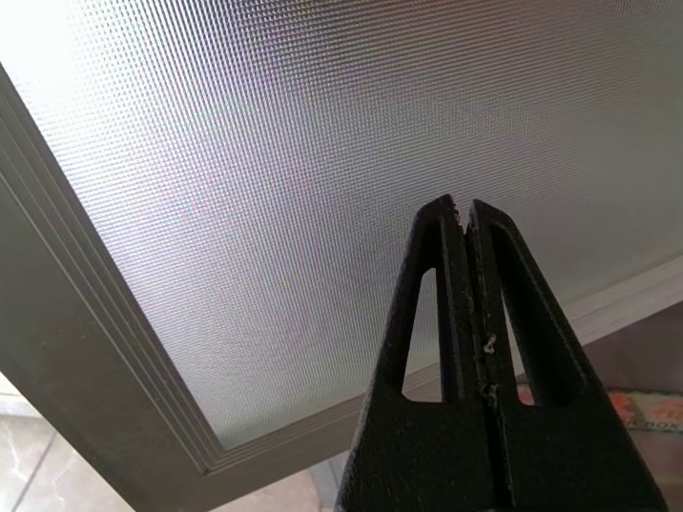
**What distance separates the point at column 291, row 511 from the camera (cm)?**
about 121.2 centimeters

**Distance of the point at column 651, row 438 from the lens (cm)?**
about 70.4 centimeters

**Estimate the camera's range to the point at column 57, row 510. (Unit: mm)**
about 1289 millimeters

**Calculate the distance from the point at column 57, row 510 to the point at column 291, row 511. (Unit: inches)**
about 18.0 inches

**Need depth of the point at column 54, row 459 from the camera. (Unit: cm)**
about 136.2 centimeters

